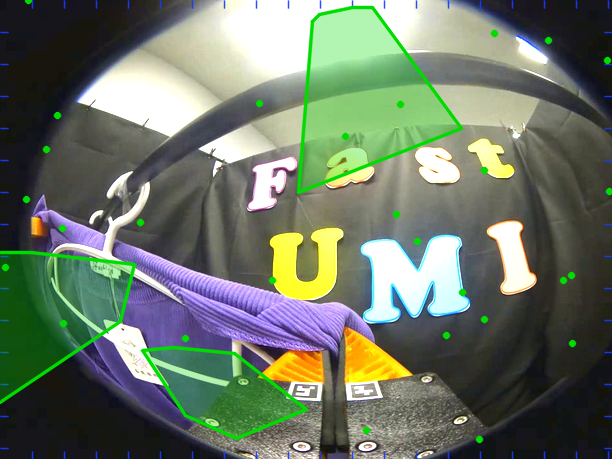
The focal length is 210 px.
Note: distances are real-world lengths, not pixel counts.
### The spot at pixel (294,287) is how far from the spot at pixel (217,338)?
Approx. 25.1 inches

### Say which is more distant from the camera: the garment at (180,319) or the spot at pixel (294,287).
The spot at pixel (294,287)

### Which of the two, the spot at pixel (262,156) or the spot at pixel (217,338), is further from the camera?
The spot at pixel (262,156)

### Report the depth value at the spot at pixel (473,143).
Approx. 25.5 inches

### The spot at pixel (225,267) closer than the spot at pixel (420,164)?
No

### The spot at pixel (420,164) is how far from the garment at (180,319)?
Approx. 36.7 inches

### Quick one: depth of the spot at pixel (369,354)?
Approx. 3.5 inches

